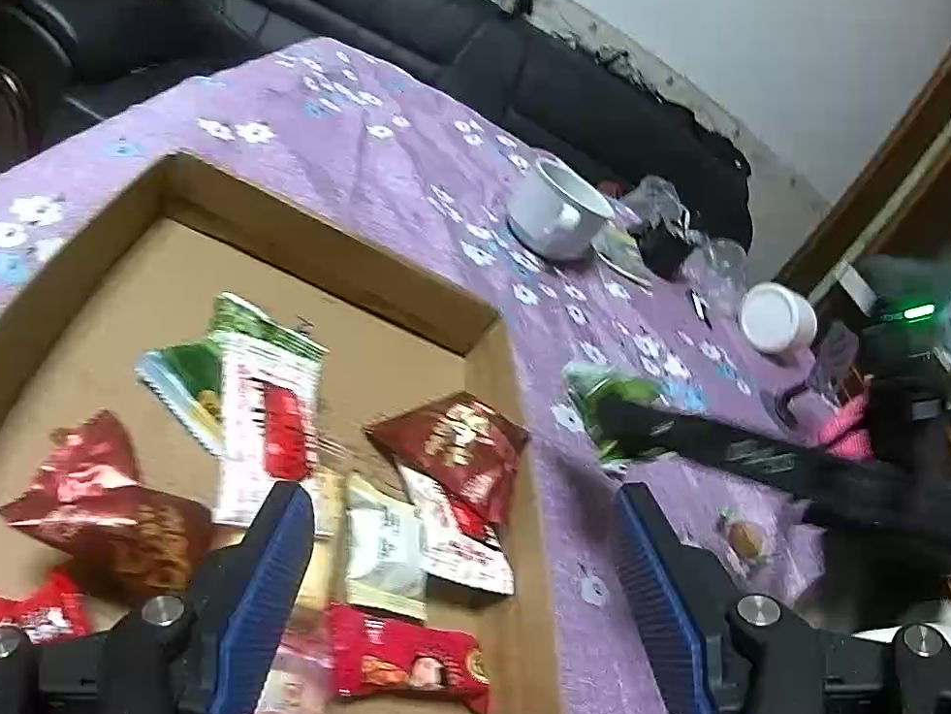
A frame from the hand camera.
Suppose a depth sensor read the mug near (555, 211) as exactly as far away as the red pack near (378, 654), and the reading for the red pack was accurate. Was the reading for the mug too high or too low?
too low
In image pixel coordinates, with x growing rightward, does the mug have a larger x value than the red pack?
yes
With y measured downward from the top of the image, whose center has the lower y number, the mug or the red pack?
the mug
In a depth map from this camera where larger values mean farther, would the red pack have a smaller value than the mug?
yes
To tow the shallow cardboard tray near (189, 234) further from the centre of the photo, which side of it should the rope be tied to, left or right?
left
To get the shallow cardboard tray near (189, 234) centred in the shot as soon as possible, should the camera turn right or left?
left
